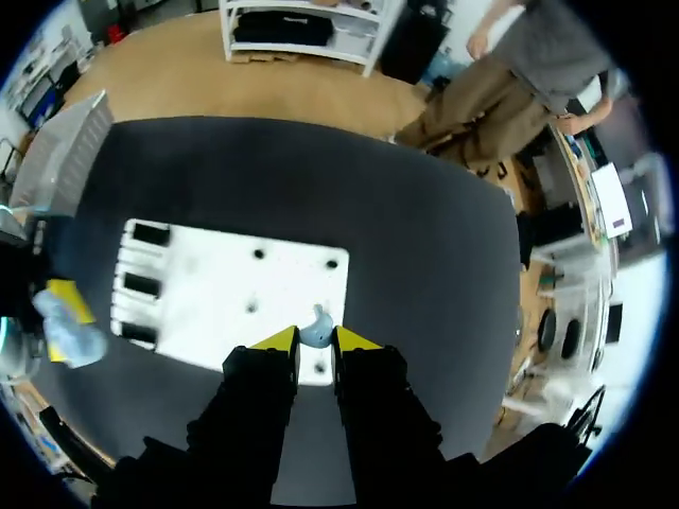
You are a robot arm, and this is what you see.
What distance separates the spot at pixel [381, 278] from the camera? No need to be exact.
The camera is separated from the spot at pixel [381, 278] by 11 in.
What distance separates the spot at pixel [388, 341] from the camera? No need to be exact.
The camera is separated from the spot at pixel [388, 341] by 10 in.
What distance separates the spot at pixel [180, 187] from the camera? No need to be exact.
The camera is separated from the spot at pixel [180, 187] by 10 in.
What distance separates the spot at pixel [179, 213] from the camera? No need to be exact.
The camera is separated from the spot at pixel [179, 213] by 9 in.
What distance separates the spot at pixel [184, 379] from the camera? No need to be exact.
The camera is separated from the spot at pixel [184, 379] by 8 in.
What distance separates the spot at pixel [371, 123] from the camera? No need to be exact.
The camera is separated from the spot at pixel [371, 123] by 49 in.
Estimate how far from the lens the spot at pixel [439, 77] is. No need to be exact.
The spot at pixel [439, 77] appears at a camera distance of 47 in.
